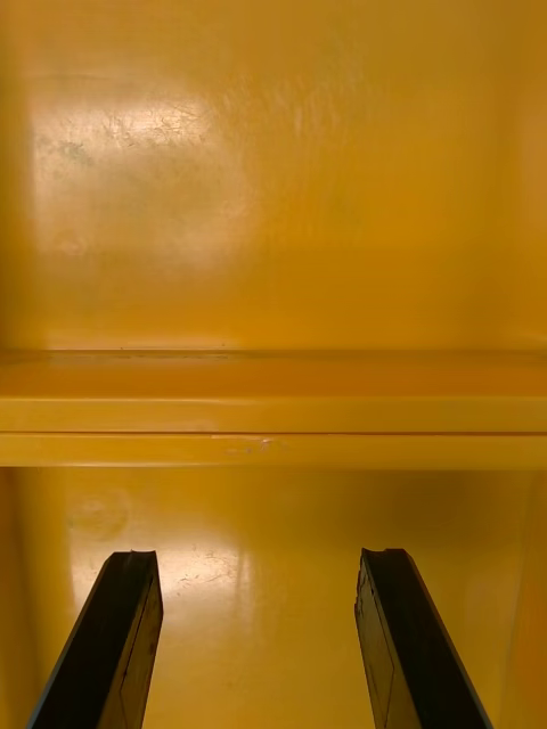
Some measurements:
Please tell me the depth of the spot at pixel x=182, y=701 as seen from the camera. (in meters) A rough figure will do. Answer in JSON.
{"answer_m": 0.29}

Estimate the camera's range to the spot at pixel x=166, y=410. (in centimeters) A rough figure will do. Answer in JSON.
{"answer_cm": 18}

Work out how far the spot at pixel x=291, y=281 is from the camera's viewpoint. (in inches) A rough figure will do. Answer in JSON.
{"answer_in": 9}

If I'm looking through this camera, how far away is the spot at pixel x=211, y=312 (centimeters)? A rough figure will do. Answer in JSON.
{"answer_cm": 23}

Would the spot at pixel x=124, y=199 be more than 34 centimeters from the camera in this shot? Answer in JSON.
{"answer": false}

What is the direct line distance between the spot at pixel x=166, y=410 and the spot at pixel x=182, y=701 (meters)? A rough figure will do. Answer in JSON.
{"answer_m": 0.23}

